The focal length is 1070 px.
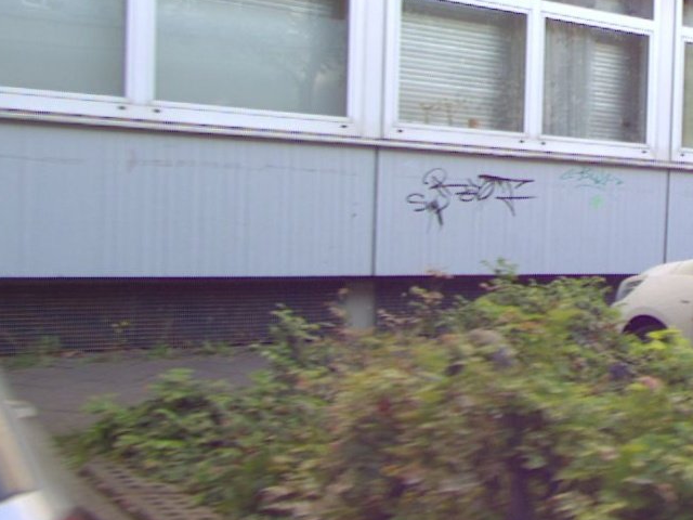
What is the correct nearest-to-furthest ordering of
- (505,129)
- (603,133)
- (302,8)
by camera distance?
(302,8) < (505,129) < (603,133)

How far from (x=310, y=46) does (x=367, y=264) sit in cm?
187

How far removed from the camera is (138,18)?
8.79 meters

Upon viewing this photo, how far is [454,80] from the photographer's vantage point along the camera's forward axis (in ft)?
33.5

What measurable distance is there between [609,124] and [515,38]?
1.39 m

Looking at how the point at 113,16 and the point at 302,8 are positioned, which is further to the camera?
the point at 302,8

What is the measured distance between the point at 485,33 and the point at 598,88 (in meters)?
1.44

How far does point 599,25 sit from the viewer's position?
1088 centimetres

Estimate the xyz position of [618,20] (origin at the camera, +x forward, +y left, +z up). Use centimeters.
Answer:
(1066, -275, 237)

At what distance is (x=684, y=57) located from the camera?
434 inches

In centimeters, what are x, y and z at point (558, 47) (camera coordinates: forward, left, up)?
(1057, -209, 205)

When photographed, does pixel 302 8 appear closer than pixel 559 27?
Yes

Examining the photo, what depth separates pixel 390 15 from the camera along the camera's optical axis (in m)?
9.63

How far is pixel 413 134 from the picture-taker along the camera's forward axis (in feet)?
32.1

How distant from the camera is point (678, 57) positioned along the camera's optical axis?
36.1 feet

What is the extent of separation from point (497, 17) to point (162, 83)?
3276mm

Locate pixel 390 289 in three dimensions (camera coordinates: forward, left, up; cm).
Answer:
(991, -41, -26)

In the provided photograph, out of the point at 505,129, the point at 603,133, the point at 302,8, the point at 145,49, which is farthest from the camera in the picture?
the point at 603,133

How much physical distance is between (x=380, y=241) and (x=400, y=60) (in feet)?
5.16

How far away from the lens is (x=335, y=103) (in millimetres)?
9630

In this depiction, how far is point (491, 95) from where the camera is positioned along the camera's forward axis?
10354 millimetres

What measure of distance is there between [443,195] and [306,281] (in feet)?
4.69

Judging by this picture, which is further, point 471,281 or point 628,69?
point 628,69
